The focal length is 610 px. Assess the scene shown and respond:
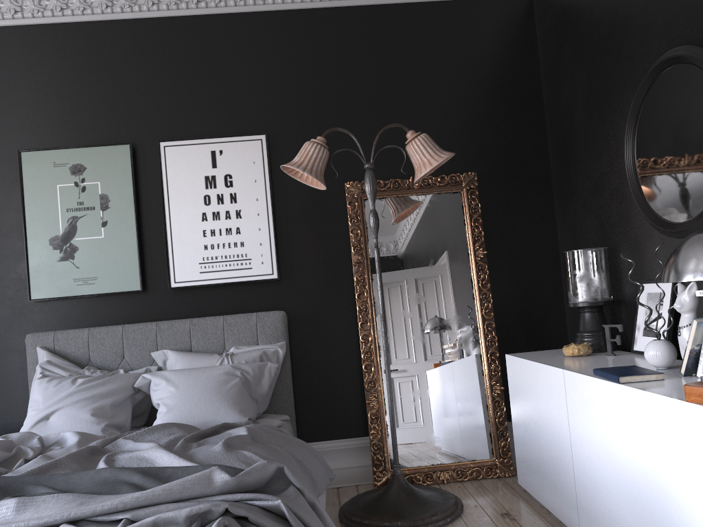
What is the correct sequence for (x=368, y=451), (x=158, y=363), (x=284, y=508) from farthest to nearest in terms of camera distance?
(x=368, y=451), (x=158, y=363), (x=284, y=508)

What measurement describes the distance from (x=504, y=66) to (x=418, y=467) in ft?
9.93

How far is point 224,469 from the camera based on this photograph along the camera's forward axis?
7.67ft

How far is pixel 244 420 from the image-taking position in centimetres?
359

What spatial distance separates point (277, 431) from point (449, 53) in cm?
305

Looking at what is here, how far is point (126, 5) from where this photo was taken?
4.40 m

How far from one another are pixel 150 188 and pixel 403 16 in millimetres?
2279

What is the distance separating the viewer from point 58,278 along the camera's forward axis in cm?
429

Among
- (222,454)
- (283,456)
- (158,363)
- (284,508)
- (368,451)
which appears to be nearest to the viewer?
(284,508)

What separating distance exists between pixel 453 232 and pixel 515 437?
1.50m

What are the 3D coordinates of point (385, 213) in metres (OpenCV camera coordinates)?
(0.25, -0.45, 4.46)

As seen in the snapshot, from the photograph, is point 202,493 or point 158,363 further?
point 158,363

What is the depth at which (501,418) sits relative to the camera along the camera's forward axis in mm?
4286

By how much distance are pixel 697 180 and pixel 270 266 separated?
272cm

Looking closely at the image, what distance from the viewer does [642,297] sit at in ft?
11.2

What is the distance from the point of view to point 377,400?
14.0 feet

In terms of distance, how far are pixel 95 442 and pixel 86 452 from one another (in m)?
0.19

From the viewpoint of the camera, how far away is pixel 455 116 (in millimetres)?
4578

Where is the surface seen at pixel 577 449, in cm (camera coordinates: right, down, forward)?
(110, 84, 296)

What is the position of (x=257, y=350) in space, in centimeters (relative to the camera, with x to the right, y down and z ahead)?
(-65, 51, 420)

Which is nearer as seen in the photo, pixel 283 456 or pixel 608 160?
pixel 283 456

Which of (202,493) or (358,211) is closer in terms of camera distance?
(202,493)

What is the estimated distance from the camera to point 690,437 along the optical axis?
2037mm
